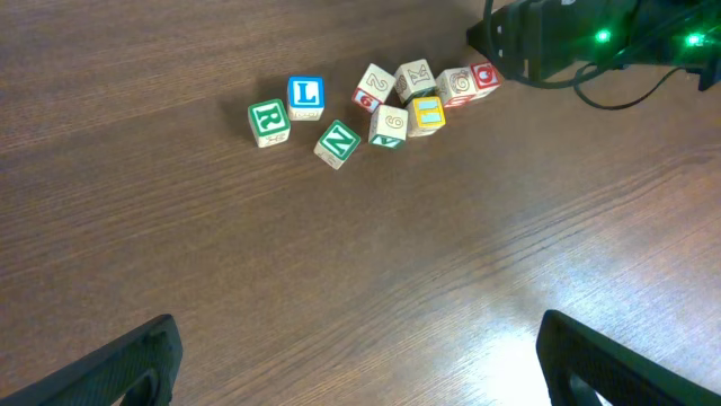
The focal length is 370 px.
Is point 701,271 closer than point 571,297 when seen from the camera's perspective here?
No

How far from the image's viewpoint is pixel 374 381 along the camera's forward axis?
33.7cm

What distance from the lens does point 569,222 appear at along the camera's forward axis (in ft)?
1.387

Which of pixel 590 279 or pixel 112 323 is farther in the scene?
pixel 590 279

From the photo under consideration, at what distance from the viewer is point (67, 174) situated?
0.301m

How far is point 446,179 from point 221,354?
27.3cm

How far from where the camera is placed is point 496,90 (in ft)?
1.400

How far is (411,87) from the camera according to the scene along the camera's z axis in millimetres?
361

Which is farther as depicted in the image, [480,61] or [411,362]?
[480,61]

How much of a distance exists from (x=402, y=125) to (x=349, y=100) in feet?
0.213

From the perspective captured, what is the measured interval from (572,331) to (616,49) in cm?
29.6

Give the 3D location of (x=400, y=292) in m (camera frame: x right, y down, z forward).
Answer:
(0.038, 0.086, 0.357)

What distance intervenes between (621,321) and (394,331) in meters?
0.278

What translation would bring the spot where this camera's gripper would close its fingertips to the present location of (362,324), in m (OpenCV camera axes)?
(0.002, 0.079, 0.248)

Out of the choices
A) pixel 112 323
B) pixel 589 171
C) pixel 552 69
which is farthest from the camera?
pixel 589 171

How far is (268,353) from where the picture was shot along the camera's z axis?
1.044ft

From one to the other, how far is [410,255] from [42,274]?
0.312m

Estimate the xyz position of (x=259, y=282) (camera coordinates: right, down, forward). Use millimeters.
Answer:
(-91, 70, 326)

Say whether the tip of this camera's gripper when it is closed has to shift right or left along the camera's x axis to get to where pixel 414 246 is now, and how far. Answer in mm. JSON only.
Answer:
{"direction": "right", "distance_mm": 54}

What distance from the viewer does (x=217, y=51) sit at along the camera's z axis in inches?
13.78

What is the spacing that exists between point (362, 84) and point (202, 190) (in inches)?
6.97

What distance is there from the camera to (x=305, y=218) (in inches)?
13.61

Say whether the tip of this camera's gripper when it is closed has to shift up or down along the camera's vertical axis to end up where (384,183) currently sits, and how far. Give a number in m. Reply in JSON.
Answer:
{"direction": "up", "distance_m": 0.055}

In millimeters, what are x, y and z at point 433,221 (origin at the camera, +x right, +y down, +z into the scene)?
(74, 18, 378)

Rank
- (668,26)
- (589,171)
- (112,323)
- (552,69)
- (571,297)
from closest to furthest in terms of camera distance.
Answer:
1. (668,26)
2. (112,323)
3. (552,69)
4. (571,297)
5. (589,171)

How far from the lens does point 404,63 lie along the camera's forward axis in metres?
0.401

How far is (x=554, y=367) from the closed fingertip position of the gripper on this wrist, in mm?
49
